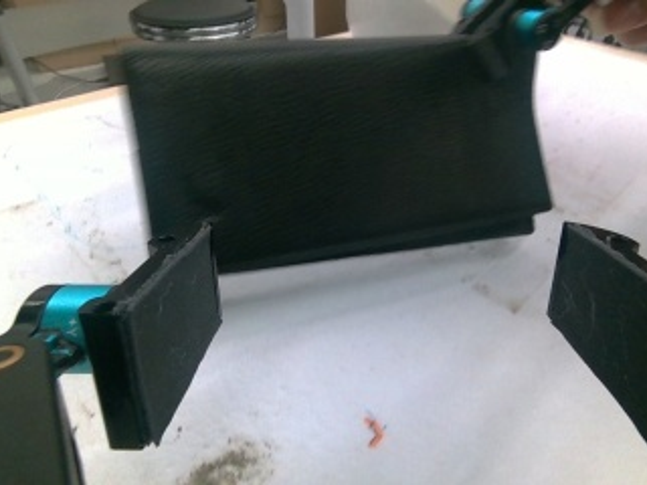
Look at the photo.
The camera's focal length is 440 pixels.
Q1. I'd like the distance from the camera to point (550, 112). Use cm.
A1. around 38.2 cm

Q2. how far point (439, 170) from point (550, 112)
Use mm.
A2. around 246 mm

